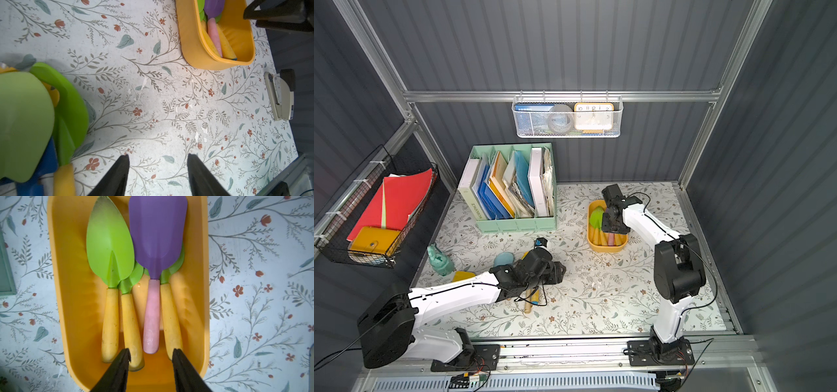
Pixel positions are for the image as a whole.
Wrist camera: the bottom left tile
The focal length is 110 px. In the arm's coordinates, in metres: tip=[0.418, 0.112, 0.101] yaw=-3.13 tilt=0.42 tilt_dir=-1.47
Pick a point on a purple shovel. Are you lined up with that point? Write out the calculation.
Purple shovel: at (156, 229)
Where the gripper would land: (154, 327)
Gap right in the picture: about 0.002 m
Gap up in the picture: about 0.125 m
Picture right, in the arm's axes = (cos(yaw), sin(yaw)) = (cos(-3.13), sin(-3.13)) = (-1.000, -0.012)
Picture up, in the arm's axes = (-sin(yaw), cos(yaw)) = (0.012, -1.000)
Move = gap right * picture right + gap up * picture up = 0.002 * (-1.000, -0.012) + 0.125 * (0.012, -1.000) = (-0.001, -0.125) m
Target = tip + move = (0.418, 0.112) + (-0.001, -0.125) = (0.417, -0.013) m
Distance to move = sqrt((-0.001)^2 + (-0.125)^2) = 0.125 m
Lined up (within 0.02 m)? 0.125 >= 0.02, so no
